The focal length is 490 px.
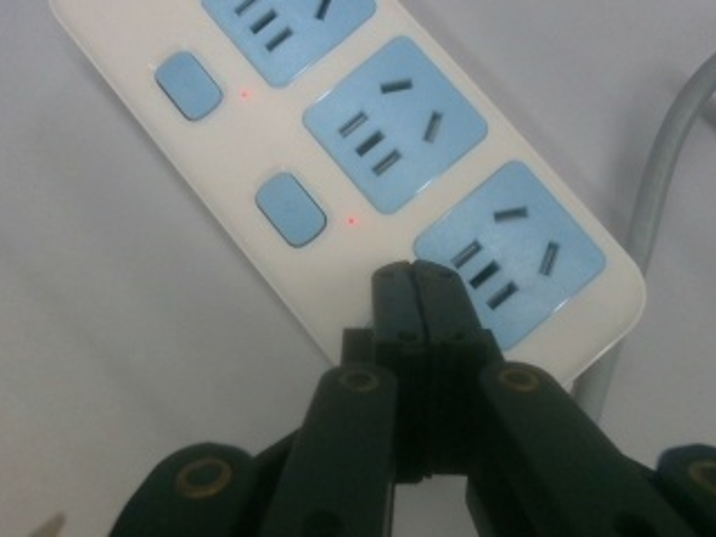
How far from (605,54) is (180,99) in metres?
0.13

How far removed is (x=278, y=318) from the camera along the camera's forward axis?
14.7 centimetres

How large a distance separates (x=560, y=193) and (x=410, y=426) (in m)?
0.07

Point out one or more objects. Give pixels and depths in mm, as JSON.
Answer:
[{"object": "strip", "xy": [231, 168], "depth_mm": 122}]

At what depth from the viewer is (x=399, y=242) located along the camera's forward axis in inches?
4.60

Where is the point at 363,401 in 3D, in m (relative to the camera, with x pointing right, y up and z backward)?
(0.001, -0.018, -0.067)

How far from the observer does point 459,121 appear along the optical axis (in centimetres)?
11.8

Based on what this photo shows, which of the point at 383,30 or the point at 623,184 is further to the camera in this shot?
the point at 623,184

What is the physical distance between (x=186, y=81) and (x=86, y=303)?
76mm

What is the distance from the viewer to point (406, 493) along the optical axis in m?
0.14

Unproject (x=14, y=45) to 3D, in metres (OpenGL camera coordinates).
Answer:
(-0.111, 0.072, -0.159)

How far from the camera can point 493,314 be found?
0.11m

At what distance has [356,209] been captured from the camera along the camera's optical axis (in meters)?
0.12

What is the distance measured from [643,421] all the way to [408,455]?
95 millimetres

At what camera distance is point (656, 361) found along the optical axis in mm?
139

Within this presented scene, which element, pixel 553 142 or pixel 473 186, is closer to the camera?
pixel 473 186

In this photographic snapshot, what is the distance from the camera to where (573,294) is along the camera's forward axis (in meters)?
0.11
